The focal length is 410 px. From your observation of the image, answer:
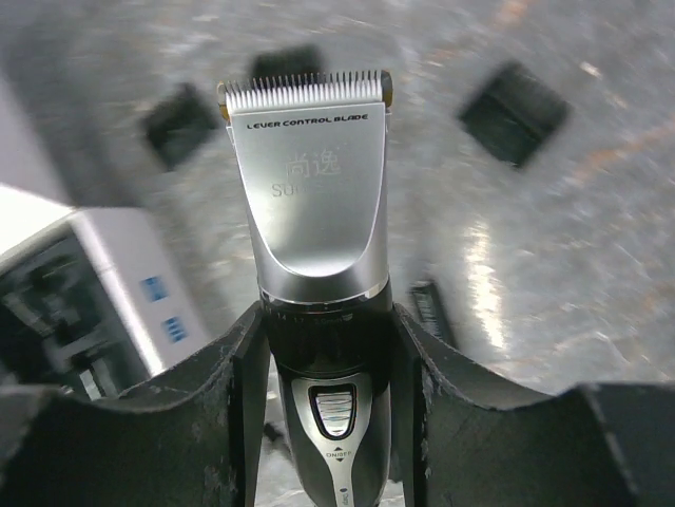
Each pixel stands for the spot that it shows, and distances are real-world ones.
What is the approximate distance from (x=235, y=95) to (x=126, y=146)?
241mm

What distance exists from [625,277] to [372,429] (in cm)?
19.6

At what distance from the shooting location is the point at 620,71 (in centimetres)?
22.5

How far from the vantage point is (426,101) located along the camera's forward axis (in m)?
0.249

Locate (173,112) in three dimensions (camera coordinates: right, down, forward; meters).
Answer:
(-0.110, -0.097, 0.279)

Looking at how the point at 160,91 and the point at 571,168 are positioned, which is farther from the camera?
the point at 160,91

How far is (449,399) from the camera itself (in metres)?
0.070

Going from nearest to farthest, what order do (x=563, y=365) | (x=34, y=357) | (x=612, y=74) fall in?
1. (x=612, y=74)
2. (x=563, y=365)
3. (x=34, y=357)

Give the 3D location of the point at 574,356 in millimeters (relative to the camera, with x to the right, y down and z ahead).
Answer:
(146, 62, 250)

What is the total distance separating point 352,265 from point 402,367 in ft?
0.107

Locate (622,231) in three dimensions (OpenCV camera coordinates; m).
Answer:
(0.166, -0.013, 0.236)

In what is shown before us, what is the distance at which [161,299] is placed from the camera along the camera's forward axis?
271mm

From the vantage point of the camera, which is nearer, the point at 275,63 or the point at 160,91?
the point at 275,63

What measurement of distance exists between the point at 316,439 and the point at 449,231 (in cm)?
16.6

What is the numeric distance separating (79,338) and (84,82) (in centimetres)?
18.3

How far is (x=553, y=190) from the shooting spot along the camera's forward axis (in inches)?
9.48

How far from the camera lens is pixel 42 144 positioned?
312 mm

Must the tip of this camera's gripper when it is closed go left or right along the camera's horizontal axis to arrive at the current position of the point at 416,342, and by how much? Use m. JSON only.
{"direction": "right", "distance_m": 0.022}

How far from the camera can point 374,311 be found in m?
0.114

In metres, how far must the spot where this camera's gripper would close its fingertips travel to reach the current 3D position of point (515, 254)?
0.152

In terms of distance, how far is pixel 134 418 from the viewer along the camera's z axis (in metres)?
0.046

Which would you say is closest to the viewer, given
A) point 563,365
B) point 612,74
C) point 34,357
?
point 612,74

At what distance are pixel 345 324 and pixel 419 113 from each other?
0.596 feet

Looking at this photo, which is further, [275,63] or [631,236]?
[275,63]

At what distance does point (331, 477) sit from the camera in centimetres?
13.4

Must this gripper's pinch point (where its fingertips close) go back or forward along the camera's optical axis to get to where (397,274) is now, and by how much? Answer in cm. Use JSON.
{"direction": "forward", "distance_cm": 11.8}

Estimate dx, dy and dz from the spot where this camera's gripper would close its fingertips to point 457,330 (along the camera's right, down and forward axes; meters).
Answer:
(0.080, 0.027, 0.114)
